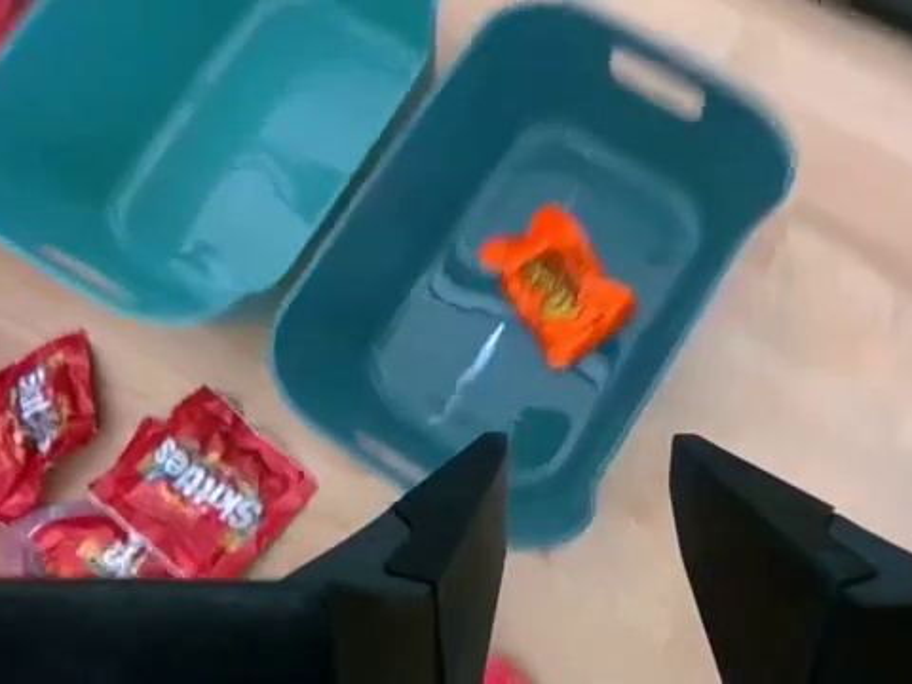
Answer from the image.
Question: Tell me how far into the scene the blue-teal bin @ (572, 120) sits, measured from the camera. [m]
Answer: It's roughly 0.313m from the lens.

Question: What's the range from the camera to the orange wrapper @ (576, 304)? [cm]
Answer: Estimated at 29.2cm.

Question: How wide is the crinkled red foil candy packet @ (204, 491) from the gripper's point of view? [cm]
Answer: I'd put it at 8.3cm.

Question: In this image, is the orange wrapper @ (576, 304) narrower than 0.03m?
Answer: no

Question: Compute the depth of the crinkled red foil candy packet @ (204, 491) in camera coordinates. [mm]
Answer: Somewhere near 286mm.

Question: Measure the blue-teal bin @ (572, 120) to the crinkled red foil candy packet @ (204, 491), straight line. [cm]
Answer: Around 25.4cm.

